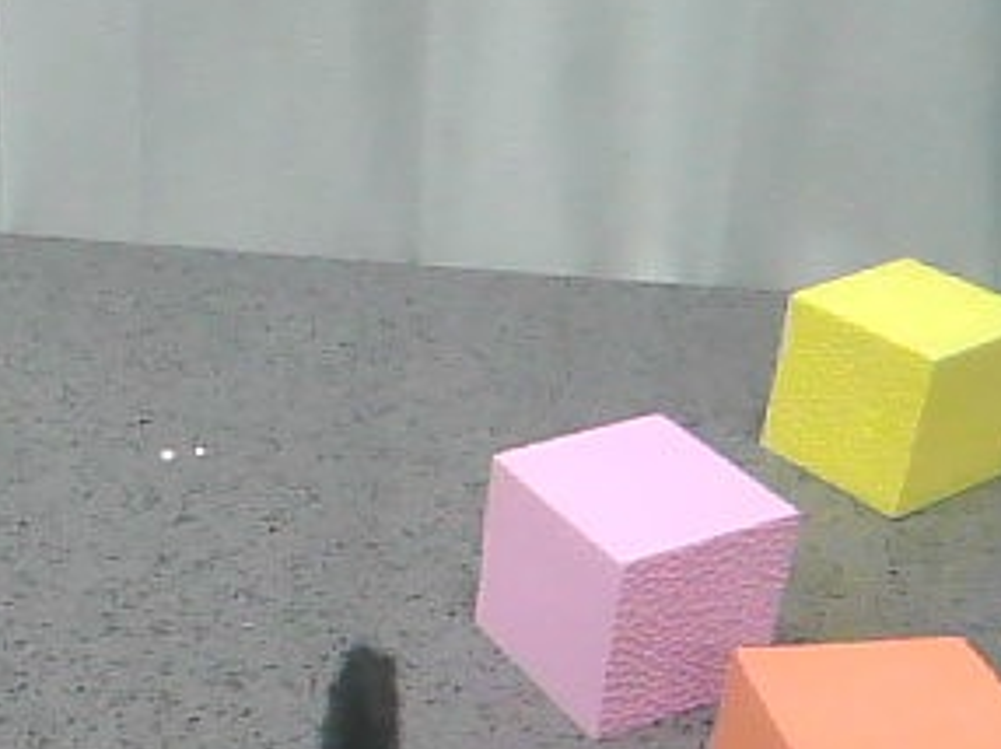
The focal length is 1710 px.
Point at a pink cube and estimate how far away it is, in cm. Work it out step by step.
Location: (631, 551)
Edge pixels: (526, 671), (716, 455)
Apparent size = sqrt((716 - 526)^2 + (671 - 455)^2) = 288 px
True size ≈ 8.1 cm
Depth = focal length * true size / apparent size = 1710 * 8.1 / 288 = 48.1 cm
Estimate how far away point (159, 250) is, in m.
0.75
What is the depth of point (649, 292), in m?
0.73
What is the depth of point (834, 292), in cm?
58.9
